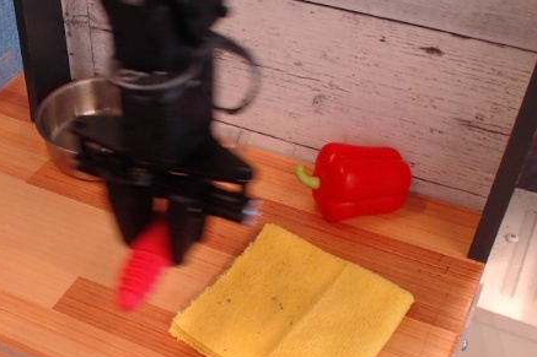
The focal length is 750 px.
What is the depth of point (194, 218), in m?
0.366
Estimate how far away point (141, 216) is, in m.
0.402
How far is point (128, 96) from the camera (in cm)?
33.7
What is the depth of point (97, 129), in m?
0.373
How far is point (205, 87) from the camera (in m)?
0.358
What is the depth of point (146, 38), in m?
0.312
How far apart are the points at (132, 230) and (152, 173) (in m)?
0.037
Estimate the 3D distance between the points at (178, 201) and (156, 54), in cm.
7.5
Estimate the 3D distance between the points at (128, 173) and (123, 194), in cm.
1.1
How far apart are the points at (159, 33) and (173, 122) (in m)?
0.044
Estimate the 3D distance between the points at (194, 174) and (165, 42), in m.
0.073
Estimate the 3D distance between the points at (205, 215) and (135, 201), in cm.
3.7
